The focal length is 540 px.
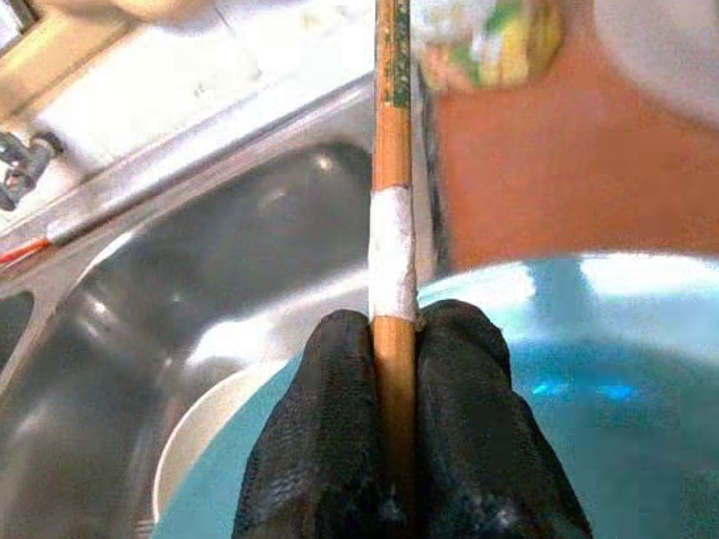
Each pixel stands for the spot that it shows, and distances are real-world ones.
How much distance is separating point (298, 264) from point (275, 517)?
42.1 centimetres

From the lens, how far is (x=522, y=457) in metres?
0.06

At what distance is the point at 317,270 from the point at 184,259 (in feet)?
0.41

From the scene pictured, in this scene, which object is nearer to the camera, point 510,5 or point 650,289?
point 650,289

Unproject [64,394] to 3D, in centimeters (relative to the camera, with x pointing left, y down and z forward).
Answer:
(26.6, 11.2, 46.2)

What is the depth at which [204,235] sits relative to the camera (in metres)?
0.47

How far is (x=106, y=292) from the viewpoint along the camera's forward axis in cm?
49.1

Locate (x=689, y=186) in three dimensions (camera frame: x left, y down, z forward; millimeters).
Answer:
(-128, -32, 209)

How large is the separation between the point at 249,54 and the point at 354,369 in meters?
0.43

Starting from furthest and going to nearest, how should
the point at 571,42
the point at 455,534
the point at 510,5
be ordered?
the point at 571,42
the point at 510,5
the point at 455,534

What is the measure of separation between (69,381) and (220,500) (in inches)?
14.64

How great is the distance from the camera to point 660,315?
134 mm

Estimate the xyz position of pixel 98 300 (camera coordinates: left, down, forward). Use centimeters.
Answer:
(24.7, 2.9, 48.9)

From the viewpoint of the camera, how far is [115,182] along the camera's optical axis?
527 mm

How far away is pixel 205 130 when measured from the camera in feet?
1.58

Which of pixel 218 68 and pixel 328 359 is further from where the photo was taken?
pixel 218 68

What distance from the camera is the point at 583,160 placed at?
9.83 inches

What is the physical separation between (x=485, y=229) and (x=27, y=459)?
412 millimetres

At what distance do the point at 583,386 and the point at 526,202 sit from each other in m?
0.12

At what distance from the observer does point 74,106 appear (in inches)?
19.43

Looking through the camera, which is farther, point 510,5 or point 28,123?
point 28,123

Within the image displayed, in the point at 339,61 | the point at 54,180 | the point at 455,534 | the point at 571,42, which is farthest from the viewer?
the point at 54,180

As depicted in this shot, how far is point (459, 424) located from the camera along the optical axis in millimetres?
65
